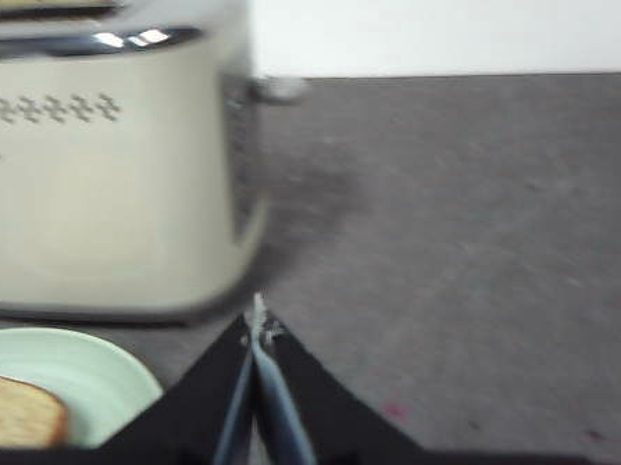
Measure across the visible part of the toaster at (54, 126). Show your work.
True size: about 18.0 cm
Edge pixels: (44, 5), (72, 317)
Apparent size = sqrt((72 - 44)^2 + (317 - 5)^2) = 313 px
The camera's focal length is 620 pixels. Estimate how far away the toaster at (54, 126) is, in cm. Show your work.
Distance = focal length * true size / apparent size = 620 * 18.0 / 313 = 35.7 cm
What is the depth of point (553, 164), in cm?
52.4
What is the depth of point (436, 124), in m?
0.621
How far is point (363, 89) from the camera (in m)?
0.727
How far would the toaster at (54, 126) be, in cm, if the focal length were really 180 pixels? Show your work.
Distance = focal length * true size / apparent size = 180 * 18.0 / 313 = 10.4 cm
